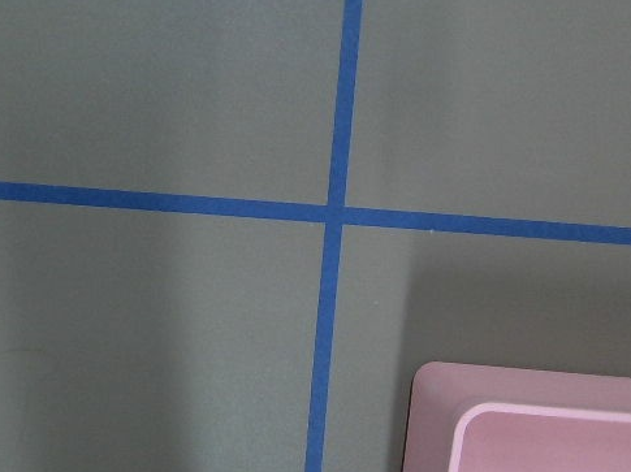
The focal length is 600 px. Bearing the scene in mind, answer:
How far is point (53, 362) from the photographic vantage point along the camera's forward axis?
0.34m

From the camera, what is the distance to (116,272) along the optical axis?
336 mm

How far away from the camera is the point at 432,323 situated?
355mm

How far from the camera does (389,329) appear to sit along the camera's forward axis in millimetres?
353

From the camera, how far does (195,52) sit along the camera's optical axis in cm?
33.4

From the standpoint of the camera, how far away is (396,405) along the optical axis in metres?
0.36

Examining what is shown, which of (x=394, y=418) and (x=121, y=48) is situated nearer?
(x=121, y=48)

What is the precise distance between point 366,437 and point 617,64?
0.26 metres

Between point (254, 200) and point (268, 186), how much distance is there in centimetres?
1.1

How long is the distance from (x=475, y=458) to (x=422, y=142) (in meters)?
0.19

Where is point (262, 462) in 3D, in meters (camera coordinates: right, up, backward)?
(-0.031, -0.134, -0.350)

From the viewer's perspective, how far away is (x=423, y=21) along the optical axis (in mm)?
345

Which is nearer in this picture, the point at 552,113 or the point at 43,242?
the point at 43,242

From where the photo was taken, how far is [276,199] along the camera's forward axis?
1.124 feet

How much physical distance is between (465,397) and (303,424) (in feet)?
0.38

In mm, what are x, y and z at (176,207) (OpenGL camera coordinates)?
(-79, 16, -338)

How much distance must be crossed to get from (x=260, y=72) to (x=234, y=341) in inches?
6.05

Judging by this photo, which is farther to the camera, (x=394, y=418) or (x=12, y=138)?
(x=394, y=418)

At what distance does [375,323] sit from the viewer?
0.35 m

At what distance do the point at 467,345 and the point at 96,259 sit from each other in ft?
0.72

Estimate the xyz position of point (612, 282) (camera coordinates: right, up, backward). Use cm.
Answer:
(17.4, -2.8, -36.4)
